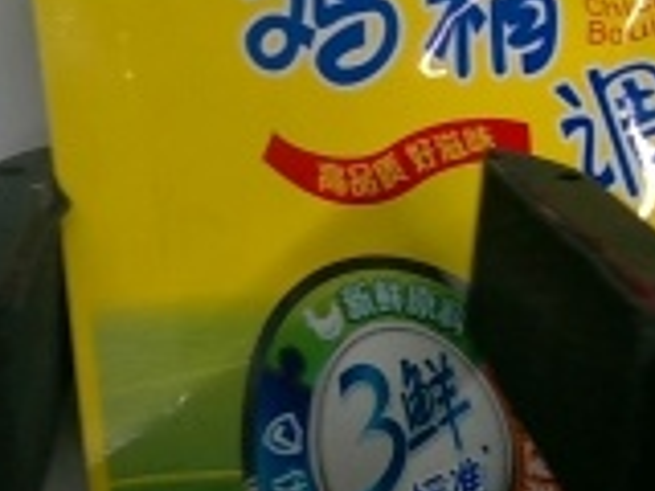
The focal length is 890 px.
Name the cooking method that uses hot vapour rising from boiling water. Steaming
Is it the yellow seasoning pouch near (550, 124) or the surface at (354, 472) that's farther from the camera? the yellow seasoning pouch near (550, 124)
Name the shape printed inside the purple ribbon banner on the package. The ribbon banner is red, not purple, and it has Chinese characters printed on it rather than a shape.
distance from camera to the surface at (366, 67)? roughly 11.1 centimetres
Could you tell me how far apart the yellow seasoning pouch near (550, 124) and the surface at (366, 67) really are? roughly 2.6 centimetres
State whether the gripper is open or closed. The gripper is open, with its two dark jaws spread well apart.
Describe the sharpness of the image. Blurry and low-resolution
